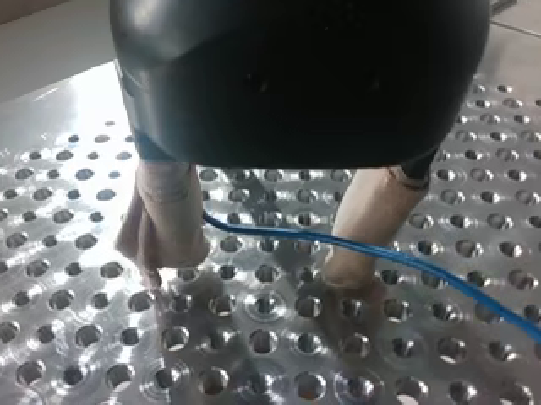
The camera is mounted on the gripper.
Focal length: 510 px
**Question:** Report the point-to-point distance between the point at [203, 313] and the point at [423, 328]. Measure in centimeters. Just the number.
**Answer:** 7.0

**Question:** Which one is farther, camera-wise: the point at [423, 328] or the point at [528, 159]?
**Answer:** point at [528, 159]

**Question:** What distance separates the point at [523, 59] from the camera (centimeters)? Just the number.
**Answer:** 29.4

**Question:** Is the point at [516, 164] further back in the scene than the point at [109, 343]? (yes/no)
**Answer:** yes

